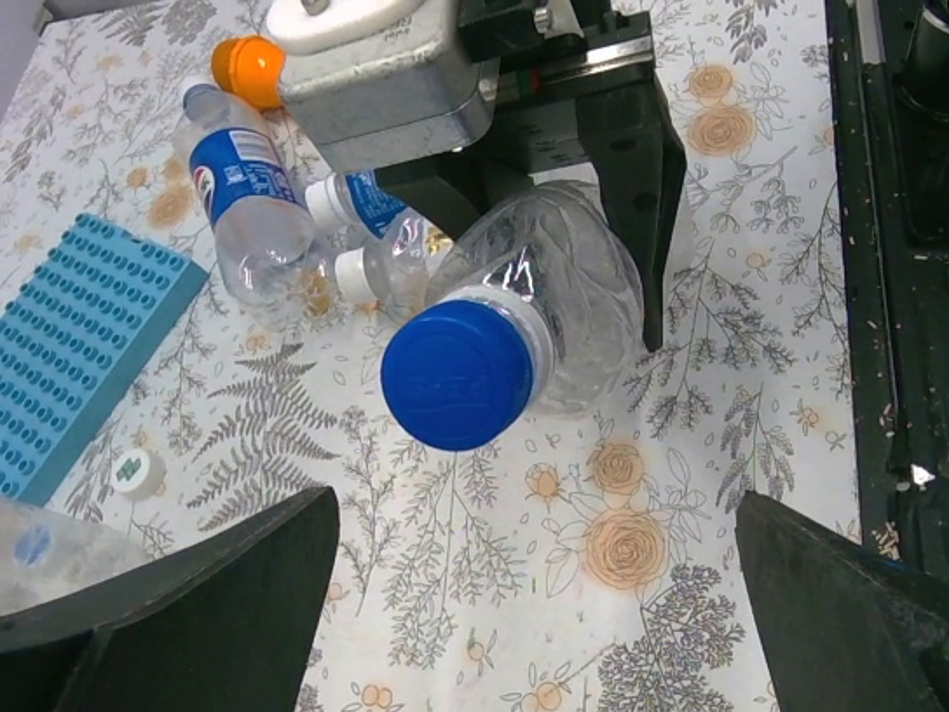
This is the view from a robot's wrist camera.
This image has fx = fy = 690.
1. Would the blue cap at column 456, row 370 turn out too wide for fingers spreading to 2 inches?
nope
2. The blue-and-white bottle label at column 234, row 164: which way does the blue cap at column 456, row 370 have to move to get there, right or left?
left
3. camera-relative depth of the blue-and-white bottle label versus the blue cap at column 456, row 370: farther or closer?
farther
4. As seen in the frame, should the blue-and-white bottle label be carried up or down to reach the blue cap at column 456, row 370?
down
